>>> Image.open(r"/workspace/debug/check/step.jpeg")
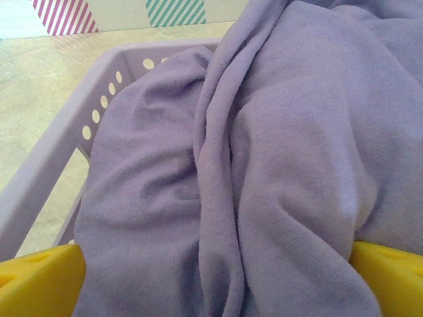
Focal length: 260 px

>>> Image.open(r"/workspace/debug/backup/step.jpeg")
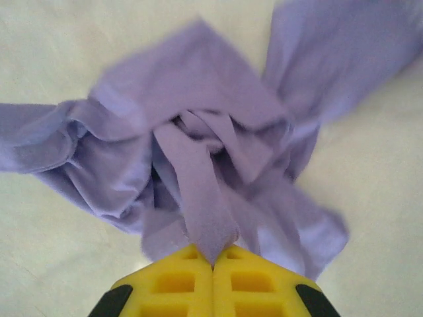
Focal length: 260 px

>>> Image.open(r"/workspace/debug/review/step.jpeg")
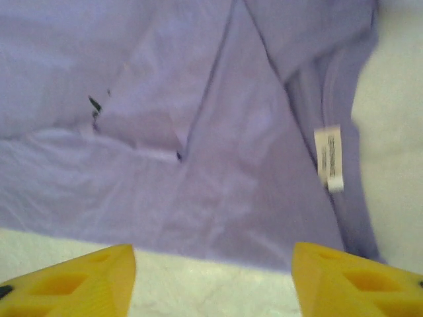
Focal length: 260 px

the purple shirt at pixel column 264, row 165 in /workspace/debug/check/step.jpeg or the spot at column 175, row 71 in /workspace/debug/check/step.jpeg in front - the purple shirt at pixel column 264, row 165 in /workspace/debug/check/step.jpeg
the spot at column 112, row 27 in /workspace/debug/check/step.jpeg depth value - 41.1 cm
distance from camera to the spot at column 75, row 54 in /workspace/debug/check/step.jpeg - 37.3 cm
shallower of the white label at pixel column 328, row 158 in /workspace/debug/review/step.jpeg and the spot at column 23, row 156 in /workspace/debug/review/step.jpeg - the white label at pixel column 328, row 158 in /workspace/debug/review/step.jpeg
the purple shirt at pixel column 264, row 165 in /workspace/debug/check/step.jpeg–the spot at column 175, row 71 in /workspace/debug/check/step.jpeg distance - 9.2 cm
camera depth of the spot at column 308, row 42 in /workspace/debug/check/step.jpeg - 10.5 cm
